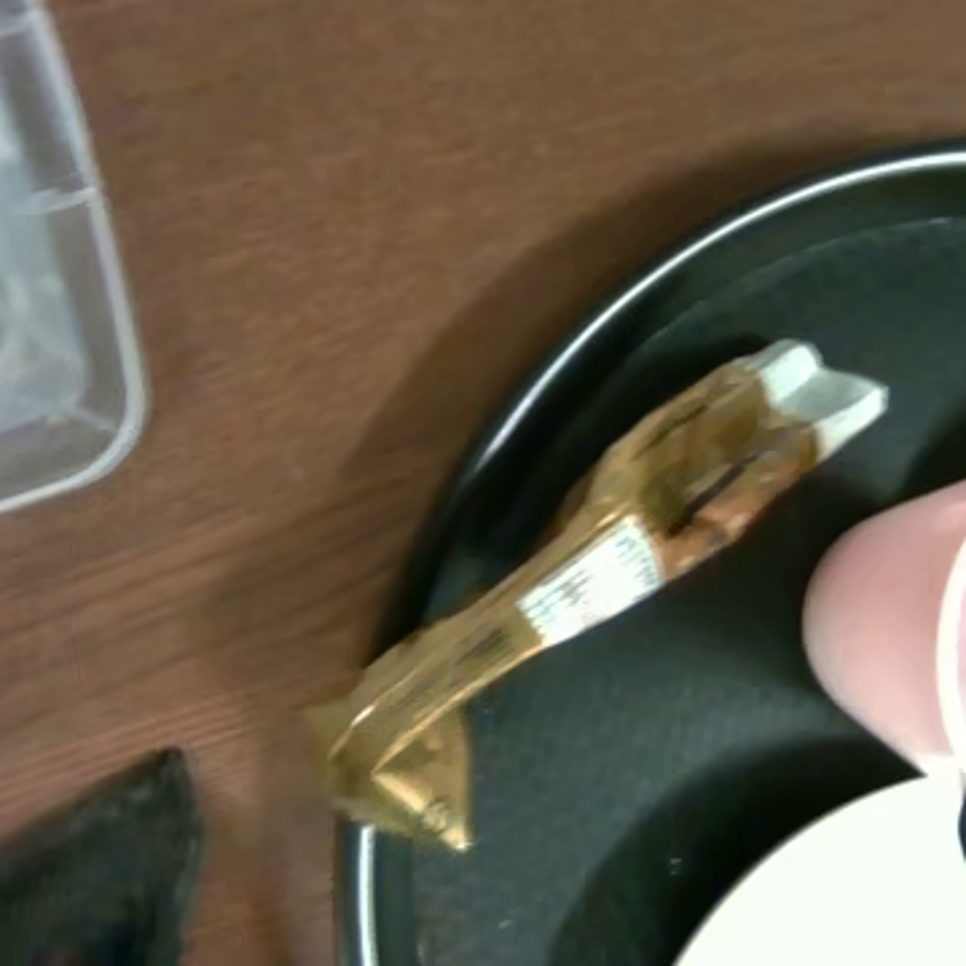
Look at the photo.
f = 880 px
Operator: Which way do you shift the gripper sideways to narrow the gap between it and the crinkled snack wrapper?
a: right
b: left
Robot: a
Operator: fingertips past the crinkled snack wrapper after moving the gripper 6 centimetres forward?
a: No
b: Yes
Robot: a
